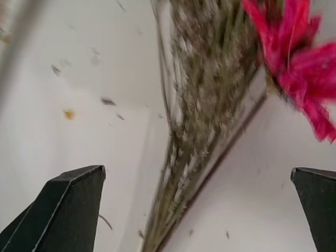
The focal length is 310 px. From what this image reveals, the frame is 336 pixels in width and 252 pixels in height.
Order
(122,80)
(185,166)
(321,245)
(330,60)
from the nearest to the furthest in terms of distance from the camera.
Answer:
(321,245) → (330,60) → (185,166) → (122,80)

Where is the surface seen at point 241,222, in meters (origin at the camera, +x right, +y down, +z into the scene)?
(0.039, 0.051, 0.162)

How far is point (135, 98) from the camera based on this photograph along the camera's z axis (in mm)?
170

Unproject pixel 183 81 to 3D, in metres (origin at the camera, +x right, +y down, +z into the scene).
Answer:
(0.007, -0.018, 0.130)

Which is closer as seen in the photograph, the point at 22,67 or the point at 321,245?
the point at 321,245

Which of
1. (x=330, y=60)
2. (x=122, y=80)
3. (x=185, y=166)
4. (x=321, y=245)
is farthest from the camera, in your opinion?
(x=122, y=80)

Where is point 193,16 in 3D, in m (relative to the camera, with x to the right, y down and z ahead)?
(0.010, -0.042, 0.123)

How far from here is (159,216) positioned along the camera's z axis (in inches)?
6.37

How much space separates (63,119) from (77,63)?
0.033m

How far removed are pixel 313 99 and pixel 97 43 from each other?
0.374ft

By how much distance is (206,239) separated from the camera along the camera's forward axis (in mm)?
166

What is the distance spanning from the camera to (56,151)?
0.177 meters

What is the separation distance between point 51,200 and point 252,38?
0.292 feet

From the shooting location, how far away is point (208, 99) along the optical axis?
0.413 feet

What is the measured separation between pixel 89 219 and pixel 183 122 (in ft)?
0.197

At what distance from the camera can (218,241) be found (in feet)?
0.542

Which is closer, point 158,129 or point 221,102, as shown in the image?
point 221,102

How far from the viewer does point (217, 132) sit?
0.134 metres

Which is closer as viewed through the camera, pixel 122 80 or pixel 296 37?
pixel 296 37

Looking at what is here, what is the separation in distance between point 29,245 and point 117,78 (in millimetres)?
122

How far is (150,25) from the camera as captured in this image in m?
0.167

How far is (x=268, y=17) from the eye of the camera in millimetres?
107

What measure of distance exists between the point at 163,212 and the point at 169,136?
4.1 centimetres
